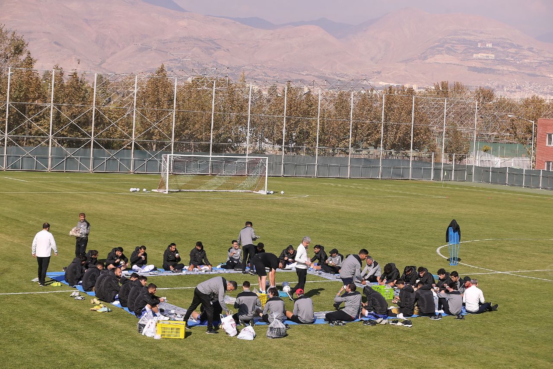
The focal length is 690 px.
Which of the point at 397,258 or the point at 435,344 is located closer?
the point at 435,344

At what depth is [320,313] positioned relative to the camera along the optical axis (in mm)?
20906

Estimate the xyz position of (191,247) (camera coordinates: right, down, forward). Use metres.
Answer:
(-3.87, 2.88, 31.25)

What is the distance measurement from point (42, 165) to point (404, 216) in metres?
46.9

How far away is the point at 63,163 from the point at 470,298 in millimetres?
64892

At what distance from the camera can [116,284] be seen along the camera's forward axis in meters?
21.0

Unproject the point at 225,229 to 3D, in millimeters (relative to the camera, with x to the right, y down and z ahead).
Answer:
(-2758, 2429, 37281)

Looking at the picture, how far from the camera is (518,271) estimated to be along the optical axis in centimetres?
2906

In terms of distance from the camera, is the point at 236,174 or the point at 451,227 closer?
the point at 451,227

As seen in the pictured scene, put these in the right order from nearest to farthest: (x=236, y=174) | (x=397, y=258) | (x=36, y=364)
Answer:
(x=36, y=364) → (x=397, y=258) → (x=236, y=174)

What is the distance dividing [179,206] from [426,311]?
28.5 m

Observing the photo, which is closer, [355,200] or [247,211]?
[247,211]

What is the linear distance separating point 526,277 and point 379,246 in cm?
754

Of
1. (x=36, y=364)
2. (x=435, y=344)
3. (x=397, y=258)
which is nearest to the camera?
(x=36, y=364)

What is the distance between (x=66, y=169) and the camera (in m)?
78.7

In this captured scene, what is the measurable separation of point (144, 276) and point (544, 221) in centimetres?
3574

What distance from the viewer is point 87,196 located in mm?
50156

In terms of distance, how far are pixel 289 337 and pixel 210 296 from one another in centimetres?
242

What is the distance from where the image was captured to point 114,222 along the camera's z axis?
3756 centimetres

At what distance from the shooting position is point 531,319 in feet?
69.4

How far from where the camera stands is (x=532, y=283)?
87.6 feet

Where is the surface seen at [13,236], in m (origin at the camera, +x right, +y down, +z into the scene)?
(-12.26, 2.42, 31.95)

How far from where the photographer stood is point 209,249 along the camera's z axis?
3100 centimetres
